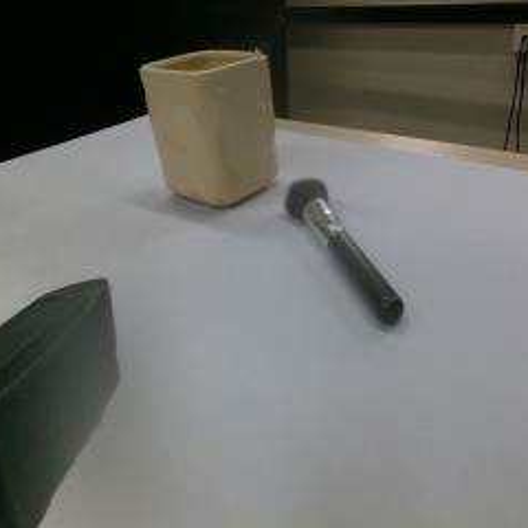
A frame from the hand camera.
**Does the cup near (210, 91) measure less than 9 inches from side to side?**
Yes

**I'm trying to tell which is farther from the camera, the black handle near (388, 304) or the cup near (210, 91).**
Farther: the cup

